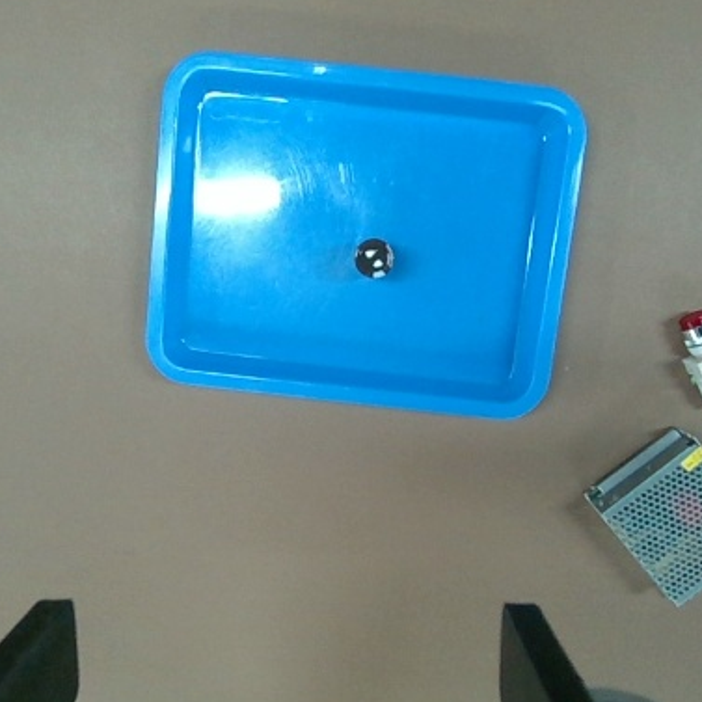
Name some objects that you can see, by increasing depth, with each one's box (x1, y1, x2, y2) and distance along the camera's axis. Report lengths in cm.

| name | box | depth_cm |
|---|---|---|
| black dotted ball | [354, 238, 395, 279] | 55.4 |
| blue plastic tray | [147, 54, 587, 419] | 60.1 |

